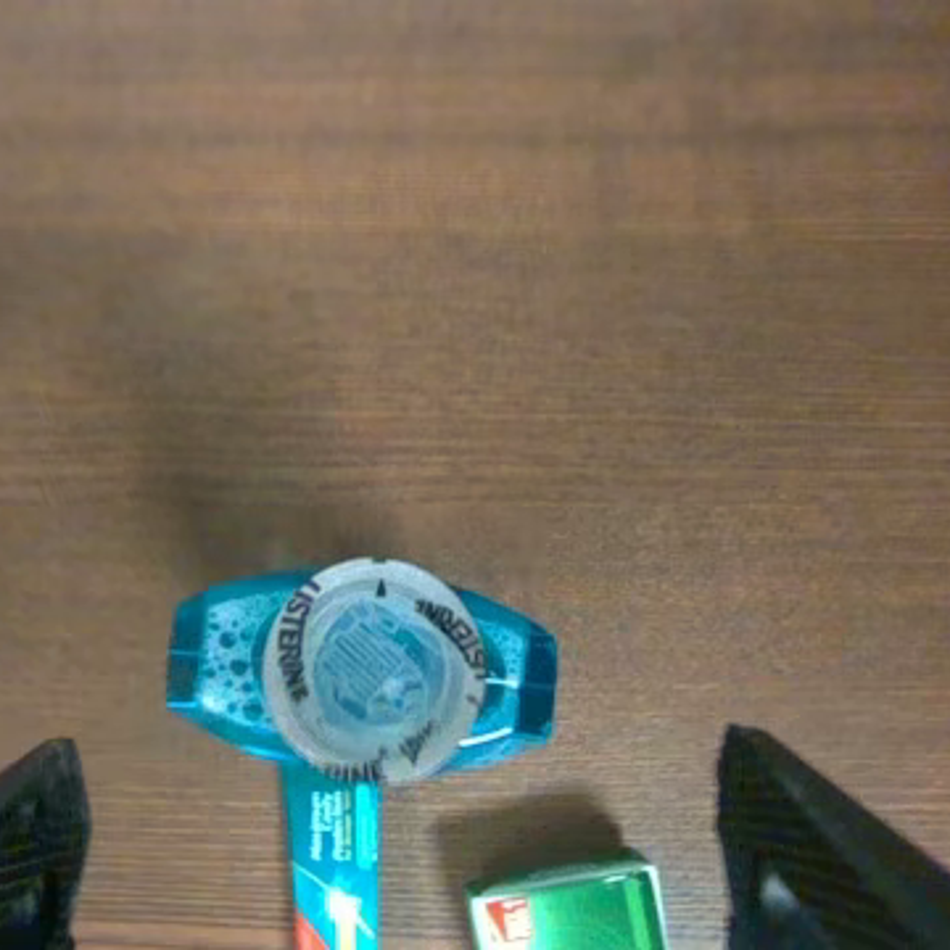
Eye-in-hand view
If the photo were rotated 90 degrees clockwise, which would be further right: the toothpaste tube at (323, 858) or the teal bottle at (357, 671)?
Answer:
the teal bottle
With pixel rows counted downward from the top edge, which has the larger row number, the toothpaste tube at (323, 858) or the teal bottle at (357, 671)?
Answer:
the toothpaste tube
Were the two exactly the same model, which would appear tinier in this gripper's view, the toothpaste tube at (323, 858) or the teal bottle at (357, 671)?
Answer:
the toothpaste tube
